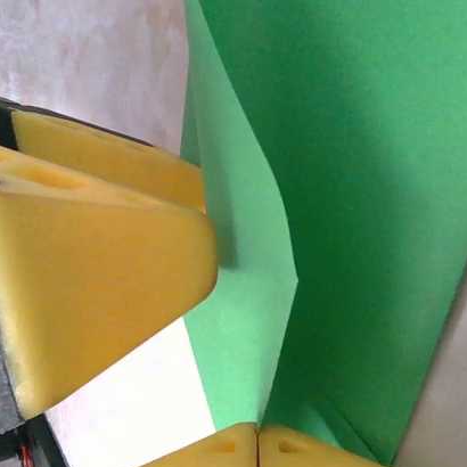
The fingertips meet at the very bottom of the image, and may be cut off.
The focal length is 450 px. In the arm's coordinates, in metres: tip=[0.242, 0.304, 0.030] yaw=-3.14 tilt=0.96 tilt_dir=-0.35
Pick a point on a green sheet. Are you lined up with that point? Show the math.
Green sheet: at (378, 108)
Where the gripper would land, going straight down: (317, 423)
Offset right in the picture ≈ 0.013 m
Offset up in the picture ≈ 0.067 m
Picture right, in the arm's axes = (cos(yaw), sin(yaw)) = (cos(-3.14), sin(-3.14)) = (-1.000, -0.002)
Picture up, in the arm's axes = (-sin(yaw), cos(yaw)) = (0.002, -1.000)
Move = offset right × picture right + offset up × picture up = 0.013 × (-1.000, -0.002) + 0.067 × (0.002, -1.000) = (-0.013, -0.067) m
Target = tip + move = (0.242, 0.304) + (-0.013, -0.067) = (0.229, 0.237) m
Distance to move = √((-0.013)² + (-0.067)²) = 0.068 m
Lined up (within 0.02 m)? 0.068 ≥ 0.02, so no
